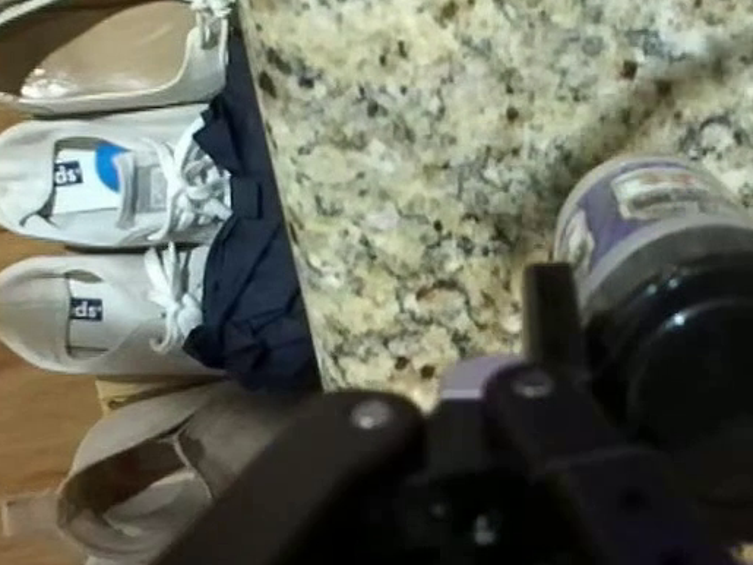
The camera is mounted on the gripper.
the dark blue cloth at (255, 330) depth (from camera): 61.8 centimetres.
